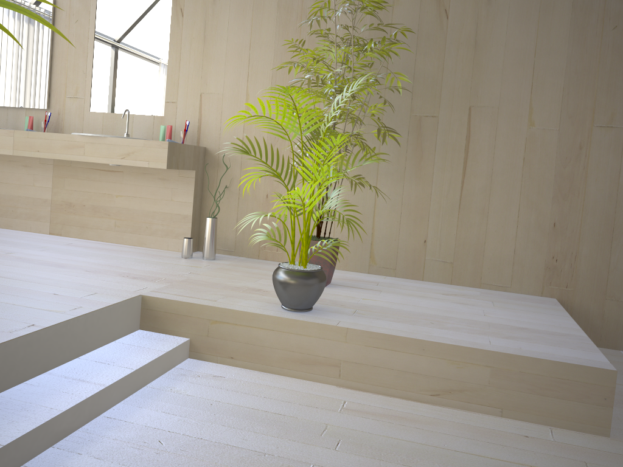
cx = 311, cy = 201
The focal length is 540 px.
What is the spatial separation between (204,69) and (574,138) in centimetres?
254

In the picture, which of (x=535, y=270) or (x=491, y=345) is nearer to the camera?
(x=491, y=345)

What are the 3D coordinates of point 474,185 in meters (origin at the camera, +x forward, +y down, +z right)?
(3.47, -0.10, 1.05)

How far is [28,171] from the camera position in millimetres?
4215

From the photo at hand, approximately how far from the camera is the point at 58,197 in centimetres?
415

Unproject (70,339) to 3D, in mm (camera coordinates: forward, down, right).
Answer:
(2125, 544, -952)

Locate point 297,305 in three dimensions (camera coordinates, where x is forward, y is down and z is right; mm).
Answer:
(2482, 481, -63)

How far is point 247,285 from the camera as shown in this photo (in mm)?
2994

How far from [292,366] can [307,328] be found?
191 mm

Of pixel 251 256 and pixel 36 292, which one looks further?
pixel 251 256

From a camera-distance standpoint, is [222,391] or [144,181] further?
[144,181]

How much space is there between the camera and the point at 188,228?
152 inches

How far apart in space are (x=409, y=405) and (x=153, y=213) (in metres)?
2.45

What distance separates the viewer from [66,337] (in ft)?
6.90

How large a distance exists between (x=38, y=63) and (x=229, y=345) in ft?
10.2

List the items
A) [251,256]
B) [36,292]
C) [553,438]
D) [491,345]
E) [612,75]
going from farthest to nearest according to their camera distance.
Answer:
[251,256] → [612,75] → [36,292] → [491,345] → [553,438]

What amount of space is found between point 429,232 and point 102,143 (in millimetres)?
2243

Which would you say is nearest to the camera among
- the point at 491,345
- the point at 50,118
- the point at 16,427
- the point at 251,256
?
the point at 16,427

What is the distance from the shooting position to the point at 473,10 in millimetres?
3444

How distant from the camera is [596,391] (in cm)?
208

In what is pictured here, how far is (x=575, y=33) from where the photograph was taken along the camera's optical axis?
329cm

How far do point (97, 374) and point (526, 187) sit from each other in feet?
8.73

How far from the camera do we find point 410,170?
3578 mm
